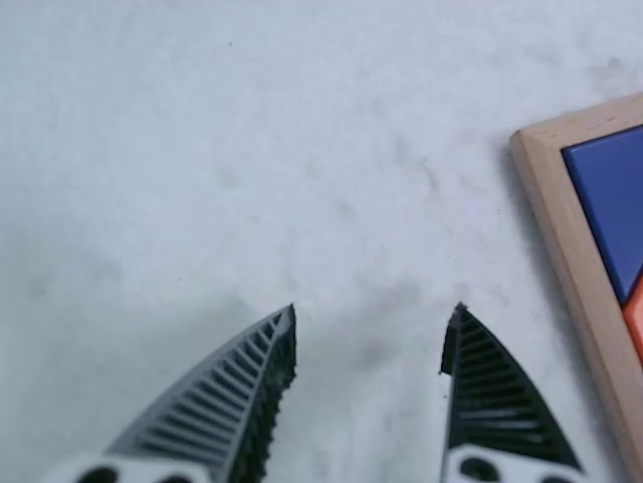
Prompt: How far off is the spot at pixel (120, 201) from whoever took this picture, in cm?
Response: ~16.4 centimeters

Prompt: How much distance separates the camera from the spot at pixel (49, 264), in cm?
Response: ~16.4 centimeters

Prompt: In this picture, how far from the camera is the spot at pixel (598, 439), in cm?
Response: ~13.5 centimeters

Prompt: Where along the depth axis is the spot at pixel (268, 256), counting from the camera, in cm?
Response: ~15.5 centimeters

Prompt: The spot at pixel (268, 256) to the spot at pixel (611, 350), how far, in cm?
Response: ~10.9 centimeters

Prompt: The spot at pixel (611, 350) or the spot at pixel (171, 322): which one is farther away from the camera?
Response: The spot at pixel (171, 322)

